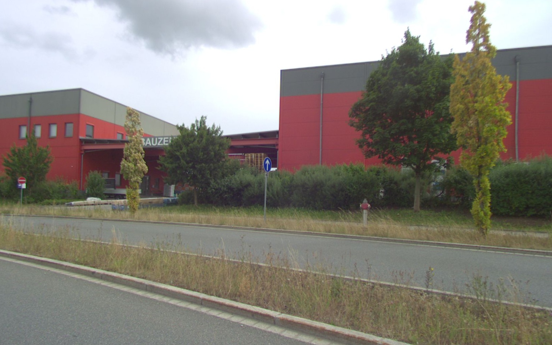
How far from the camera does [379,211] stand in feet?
64.5

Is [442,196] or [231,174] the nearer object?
[442,196]

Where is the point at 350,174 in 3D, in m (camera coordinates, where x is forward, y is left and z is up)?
(21.26, -4.34, -0.12)

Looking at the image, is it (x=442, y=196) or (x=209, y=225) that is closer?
(x=209, y=225)

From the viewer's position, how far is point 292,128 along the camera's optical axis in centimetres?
3064

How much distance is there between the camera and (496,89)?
10015mm

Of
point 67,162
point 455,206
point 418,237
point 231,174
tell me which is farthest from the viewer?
point 67,162

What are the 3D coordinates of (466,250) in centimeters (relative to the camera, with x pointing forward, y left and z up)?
(864, -449, -180)

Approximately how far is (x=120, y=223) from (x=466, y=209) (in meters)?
17.0

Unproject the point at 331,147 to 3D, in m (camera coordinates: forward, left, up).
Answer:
(29.63, -4.57, 1.95)

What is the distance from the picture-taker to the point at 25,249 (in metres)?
7.83

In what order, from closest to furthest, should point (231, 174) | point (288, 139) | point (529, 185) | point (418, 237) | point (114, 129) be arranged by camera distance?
point (418, 237) < point (529, 185) < point (231, 174) < point (288, 139) < point (114, 129)

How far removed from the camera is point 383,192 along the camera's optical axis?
2078 cm

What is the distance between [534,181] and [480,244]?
883cm

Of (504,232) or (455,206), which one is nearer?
(504,232)

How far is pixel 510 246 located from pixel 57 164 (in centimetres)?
4068

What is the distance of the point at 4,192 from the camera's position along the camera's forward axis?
32.9 m

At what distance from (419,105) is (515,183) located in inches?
200

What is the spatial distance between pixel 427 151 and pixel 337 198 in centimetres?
527

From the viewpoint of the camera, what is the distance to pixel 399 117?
18536 millimetres

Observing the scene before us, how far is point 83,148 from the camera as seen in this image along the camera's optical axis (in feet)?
121

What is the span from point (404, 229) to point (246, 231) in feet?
17.1

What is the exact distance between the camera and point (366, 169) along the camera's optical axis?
23.3 m
